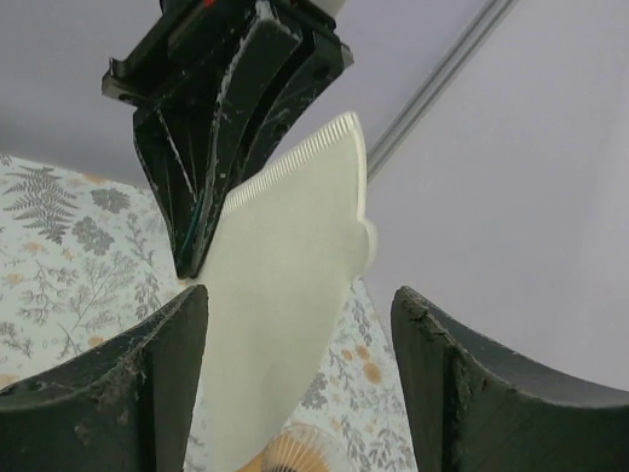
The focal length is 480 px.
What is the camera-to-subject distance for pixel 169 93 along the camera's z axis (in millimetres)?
213

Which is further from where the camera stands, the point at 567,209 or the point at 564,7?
the point at 564,7

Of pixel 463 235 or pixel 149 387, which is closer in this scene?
pixel 149 387

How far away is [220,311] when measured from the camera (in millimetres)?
204

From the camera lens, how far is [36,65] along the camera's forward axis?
2.213ft

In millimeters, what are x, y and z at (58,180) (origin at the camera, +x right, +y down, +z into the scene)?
(-398, -85, 726)

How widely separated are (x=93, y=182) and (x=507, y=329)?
68.9 centimetres

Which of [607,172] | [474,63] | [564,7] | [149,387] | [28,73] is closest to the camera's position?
[149,387]

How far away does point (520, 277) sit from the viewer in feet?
2.312

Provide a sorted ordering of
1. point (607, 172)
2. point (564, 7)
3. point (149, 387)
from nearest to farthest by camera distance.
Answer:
1. point (149, 387)
2. point (607, 172)
3. point (564, 7)

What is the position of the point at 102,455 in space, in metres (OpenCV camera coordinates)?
(-0.032, 0.033, 0.070)

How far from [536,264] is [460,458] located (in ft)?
2.204

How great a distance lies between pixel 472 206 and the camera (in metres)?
0.797

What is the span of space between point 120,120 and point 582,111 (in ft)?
2.318

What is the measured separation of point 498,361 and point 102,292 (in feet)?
2.091

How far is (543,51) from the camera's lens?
29.12 inches

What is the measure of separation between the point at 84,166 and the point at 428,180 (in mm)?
617

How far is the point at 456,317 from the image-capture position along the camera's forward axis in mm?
782

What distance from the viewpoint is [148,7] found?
2.168 feet

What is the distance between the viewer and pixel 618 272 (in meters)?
0.601

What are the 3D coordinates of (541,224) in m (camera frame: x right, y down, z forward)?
(0.330, -0.016, 0.694)

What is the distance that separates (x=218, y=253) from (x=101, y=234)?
0.558 m

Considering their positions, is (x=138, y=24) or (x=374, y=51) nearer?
(x=138, y=24)
